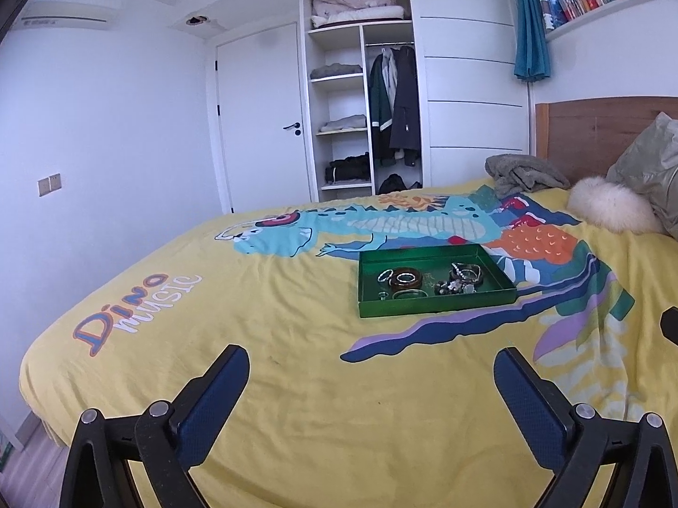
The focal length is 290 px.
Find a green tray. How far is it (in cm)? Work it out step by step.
Position in the image: (431, 261)
Edges: (358, 284), (504, 274)
Size in pixels = √((504 - 358)² + (284 - 274)²) = 146 px
Real size ≈ 31.3 cm
Distance = focal length · real size / size in pixels = 290 · 31.3 / 146 = 62.2 cm
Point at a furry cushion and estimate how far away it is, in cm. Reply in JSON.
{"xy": [604, 203], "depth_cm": 53.0}
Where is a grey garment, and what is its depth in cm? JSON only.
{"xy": [515, 171], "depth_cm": 97.0}
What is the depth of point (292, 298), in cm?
57.6
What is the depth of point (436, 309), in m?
0.505
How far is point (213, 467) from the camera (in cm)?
23.8
